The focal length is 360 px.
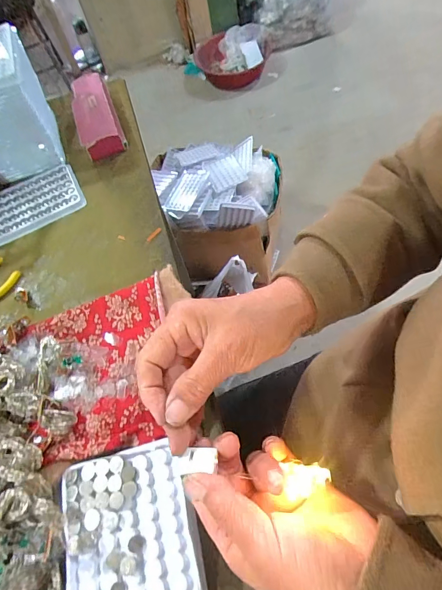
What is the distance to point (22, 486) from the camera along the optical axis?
268mm

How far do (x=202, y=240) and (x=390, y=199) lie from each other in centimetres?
68.0

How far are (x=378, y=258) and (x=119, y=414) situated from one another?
0.255m

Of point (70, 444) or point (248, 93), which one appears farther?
point (248, 93)

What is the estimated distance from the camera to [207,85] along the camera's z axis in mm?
1811

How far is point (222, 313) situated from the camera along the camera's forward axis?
0.812ft

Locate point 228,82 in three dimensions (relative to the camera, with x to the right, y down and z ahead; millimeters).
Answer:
(35, -959, 1640)

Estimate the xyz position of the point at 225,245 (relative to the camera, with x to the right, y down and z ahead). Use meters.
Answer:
(0.011, -0.133, 0.975)

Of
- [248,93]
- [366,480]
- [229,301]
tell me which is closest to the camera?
[229,301]

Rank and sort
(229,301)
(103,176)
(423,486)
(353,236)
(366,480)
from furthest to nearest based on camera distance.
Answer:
(103,176)
(366,480)
(353,236)
(229,301)
(423,486)

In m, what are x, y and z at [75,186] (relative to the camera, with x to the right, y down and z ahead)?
(-0.193, -0.144, 0.482)

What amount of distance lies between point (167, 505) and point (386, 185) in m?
0.312

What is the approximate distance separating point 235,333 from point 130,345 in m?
0.151

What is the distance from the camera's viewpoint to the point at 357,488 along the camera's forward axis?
1.028 ft

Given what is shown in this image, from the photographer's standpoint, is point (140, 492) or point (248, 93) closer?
point (140, 492)

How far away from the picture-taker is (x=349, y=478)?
323 millimetres

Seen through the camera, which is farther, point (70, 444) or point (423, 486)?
point (70, 444)

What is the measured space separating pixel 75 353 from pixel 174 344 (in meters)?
0.162

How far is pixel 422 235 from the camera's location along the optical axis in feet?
0.982

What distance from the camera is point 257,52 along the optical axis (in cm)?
169.8

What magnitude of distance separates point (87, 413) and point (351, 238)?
268 mm

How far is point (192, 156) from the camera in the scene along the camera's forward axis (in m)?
1.025

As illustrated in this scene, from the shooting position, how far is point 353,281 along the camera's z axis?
11.03 inches
